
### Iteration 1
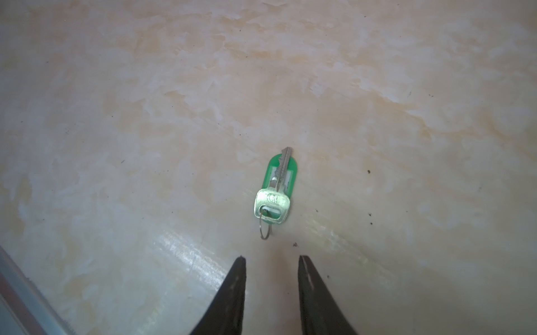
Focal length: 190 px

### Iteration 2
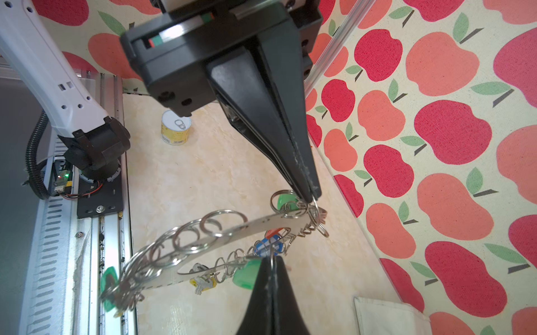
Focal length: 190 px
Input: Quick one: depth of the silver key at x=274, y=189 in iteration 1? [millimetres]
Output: It's about 136 mm away.
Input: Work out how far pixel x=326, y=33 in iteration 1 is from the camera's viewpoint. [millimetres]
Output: I'd estimate 175 mm.

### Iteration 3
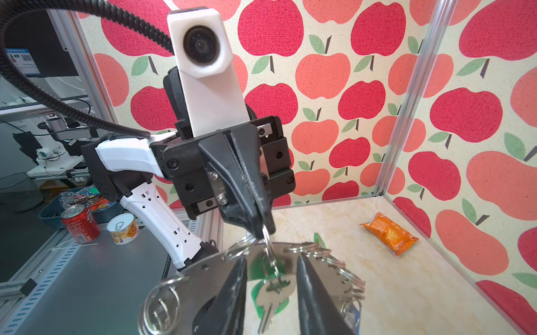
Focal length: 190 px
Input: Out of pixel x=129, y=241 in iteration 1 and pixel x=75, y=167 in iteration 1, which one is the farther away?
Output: Pixel x=75, y=167 in iteration 1 sits farther back.
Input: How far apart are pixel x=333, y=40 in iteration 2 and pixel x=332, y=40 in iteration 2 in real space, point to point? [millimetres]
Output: It's about 3 mm.
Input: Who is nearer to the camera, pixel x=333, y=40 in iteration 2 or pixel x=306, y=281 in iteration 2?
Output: It's pixel x=306, y=281 in iteration 2.
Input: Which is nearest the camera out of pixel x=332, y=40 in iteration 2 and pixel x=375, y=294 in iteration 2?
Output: Pixel x=375, y=294 in iteration 2 is closer.
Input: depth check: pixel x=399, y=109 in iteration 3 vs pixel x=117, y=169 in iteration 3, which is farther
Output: It would be pixel x=399, y=109 in iteration 3.
